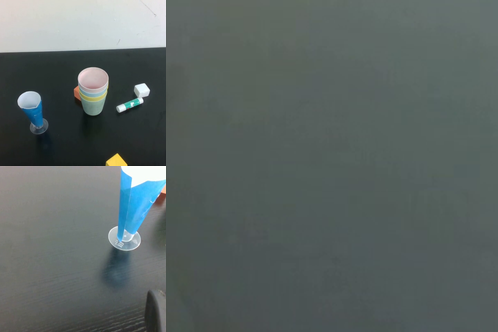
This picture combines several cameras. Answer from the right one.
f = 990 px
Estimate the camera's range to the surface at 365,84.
I'd say 25.4 cm.
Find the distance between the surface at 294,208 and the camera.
22.2 cm.
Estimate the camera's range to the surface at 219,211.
Estimated at 22.0 cm.
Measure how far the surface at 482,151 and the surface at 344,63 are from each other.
~4.6 cm
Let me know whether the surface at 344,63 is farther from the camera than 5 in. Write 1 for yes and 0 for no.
1
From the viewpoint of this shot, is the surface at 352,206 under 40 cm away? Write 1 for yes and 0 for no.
1
